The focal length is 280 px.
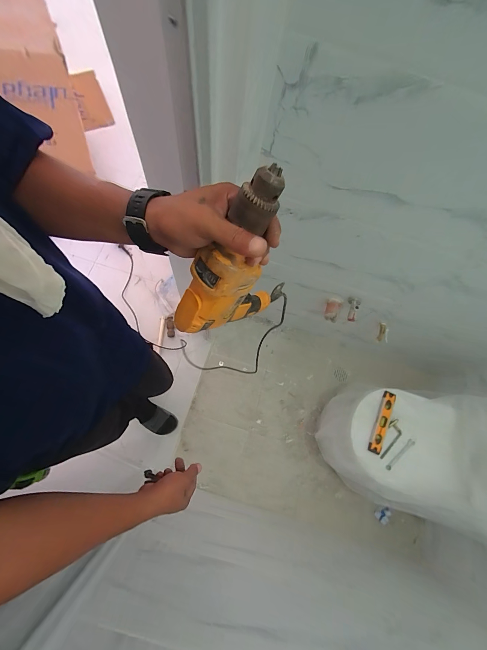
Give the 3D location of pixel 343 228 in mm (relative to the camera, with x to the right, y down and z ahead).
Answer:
(262, -251, 730)

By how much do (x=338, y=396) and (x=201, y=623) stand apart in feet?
2.89

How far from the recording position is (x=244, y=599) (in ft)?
1.95

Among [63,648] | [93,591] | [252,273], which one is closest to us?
[252,273]

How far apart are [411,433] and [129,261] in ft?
4.90

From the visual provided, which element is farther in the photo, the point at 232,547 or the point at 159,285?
the point at 159,285

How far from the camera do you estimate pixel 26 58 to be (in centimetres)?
122.6

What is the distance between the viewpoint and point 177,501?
19.55 inches

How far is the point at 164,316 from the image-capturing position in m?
1.41

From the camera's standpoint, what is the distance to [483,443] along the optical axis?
35.39 inches

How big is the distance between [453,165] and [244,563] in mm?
1012

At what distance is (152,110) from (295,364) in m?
1.24

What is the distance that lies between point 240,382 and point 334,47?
3.961 ft

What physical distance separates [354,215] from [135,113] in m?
0.51

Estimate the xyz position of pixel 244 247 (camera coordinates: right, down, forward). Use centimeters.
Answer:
(0.1, -7.1, 25.6)

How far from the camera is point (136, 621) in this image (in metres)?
0.45

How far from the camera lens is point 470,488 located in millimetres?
870

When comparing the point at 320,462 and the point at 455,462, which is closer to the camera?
the point at 455,462

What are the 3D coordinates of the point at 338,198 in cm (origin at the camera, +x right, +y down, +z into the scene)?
(21.9, -29.2, 64.3)

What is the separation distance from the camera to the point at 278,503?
1187mm

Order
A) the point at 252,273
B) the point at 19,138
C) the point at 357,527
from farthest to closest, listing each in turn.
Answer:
the point at 19,138 > the point at 357,527 > the point at 252,273

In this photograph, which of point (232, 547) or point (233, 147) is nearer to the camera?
point (233, 147)

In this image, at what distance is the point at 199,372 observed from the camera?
136.8 cm
